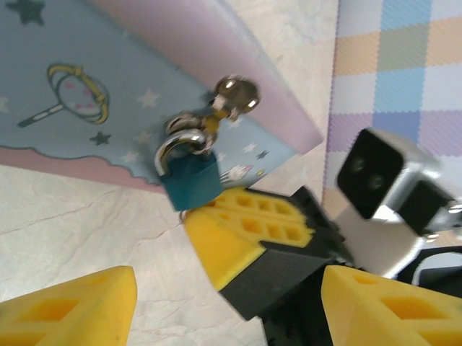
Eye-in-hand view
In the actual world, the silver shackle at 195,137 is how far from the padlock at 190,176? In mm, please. 19 mm
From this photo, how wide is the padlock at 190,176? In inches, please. 0.9 in
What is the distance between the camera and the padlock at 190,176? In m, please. 0.114 m
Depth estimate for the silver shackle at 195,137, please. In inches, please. 4.0 in
